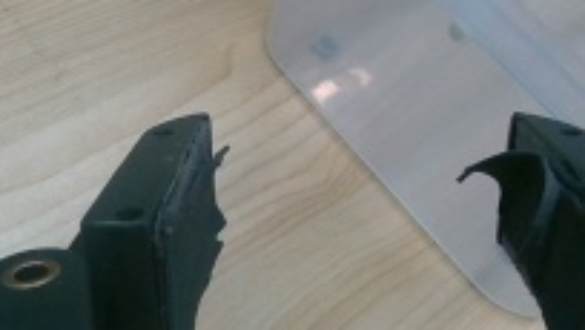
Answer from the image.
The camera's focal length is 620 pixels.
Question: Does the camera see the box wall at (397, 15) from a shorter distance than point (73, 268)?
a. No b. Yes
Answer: a

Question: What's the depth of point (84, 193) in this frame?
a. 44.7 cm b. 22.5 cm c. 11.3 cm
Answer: b

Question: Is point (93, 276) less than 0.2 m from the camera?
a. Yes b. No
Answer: a

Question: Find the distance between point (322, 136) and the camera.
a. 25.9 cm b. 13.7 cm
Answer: a

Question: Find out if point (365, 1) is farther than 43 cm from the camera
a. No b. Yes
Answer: a

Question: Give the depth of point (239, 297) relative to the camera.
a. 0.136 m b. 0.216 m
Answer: b

